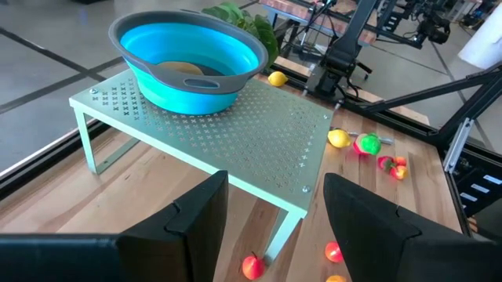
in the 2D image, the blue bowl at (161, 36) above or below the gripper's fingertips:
above
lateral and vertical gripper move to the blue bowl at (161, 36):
0.150 m to the left; 0.077 m up
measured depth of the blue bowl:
0.383 m
